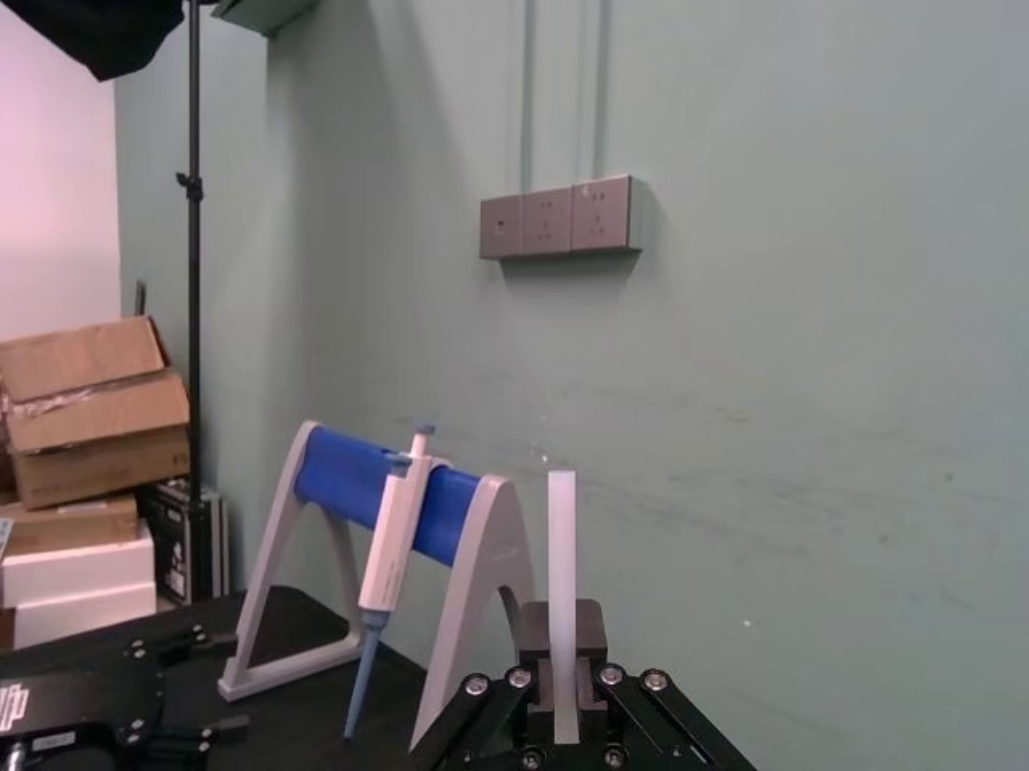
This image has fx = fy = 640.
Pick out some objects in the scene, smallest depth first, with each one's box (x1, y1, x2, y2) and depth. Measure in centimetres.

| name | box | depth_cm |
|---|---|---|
| blue and white pipette stand | [219, 421, 535, 745] | 45.1 |
| white pipette | [344, 426, 441, 740] | 48.0 |
| wall power socket | [481, 175, 645, 260] | 78.3 |
| black case | [137, 479, 230, 604] | 114.3 |
| cardboard box | [0, 609, 16, 652] | 143.6 |
| white box | [0, 522, 154, 612] | 145.2 |
| white box | [14, 581, 156, 649] | 146.4 |
| cardboard box | [0, 496, 138, 557] | 152.7 |
| cardboard box | [0, 316, 188, 509] | 159.0 |
| cardboard box | [0, 381, 16, 504] | 178.2 |

